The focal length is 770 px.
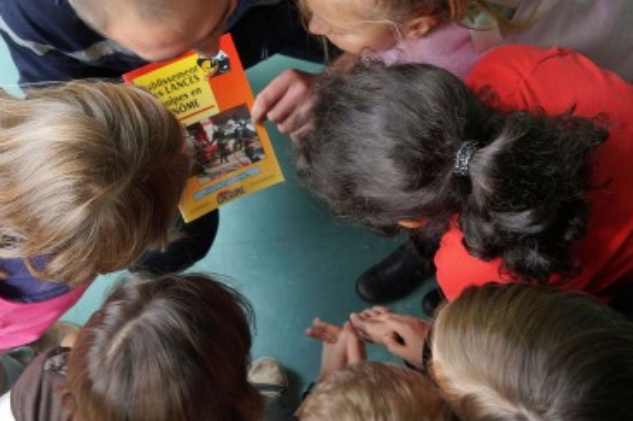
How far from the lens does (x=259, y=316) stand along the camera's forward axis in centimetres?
197

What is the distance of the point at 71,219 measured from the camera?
107cm

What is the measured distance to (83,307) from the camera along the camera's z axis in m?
1.96

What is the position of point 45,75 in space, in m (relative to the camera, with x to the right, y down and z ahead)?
(-0.54, -0.27, 1.52)

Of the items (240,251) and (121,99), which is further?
(240,251)

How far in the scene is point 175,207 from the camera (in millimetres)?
1249

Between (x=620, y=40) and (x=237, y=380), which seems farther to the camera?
(x=620, y=40)

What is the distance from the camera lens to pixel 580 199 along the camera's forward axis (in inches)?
44.8

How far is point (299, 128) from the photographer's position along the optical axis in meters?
1.46

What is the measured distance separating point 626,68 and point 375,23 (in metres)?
0.52

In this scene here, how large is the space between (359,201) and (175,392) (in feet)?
1.31

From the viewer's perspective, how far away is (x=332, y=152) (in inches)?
46.9

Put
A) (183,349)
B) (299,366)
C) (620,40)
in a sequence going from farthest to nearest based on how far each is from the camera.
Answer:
(299,366) → (620,40) → (183,349)

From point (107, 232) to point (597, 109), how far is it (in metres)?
0.75

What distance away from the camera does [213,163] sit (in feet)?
5.26

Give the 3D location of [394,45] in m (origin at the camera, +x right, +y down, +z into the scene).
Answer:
(0.14, -0.29, 1.39)

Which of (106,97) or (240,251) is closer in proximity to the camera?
(106,97)

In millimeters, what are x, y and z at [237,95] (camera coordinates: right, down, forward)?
(-166, -237, 1598)

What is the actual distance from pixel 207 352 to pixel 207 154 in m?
0.59

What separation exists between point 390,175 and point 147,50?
47 cm

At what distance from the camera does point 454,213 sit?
1197 millimetres

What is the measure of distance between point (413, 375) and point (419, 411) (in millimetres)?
74

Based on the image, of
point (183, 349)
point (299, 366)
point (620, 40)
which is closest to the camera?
point (183, 349)
